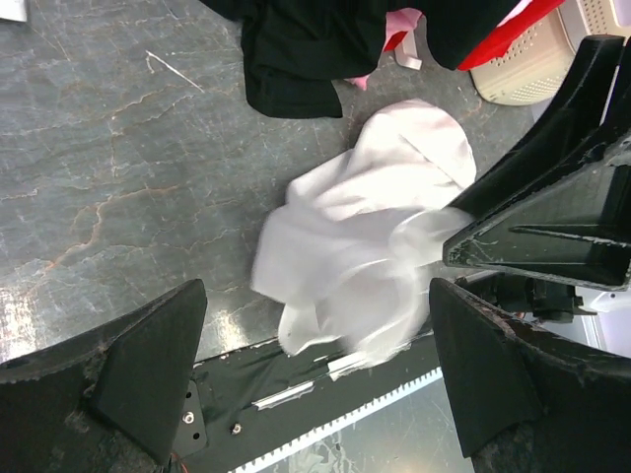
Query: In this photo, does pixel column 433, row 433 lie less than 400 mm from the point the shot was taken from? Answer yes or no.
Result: no
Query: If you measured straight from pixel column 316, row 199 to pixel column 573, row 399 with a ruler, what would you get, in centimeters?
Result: 39 cm
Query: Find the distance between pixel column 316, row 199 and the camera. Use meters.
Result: 0.45 m
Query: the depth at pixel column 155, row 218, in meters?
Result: 0.39 m
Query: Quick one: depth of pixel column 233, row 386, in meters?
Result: 0.40 m
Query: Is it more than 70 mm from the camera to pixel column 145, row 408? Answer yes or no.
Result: yes
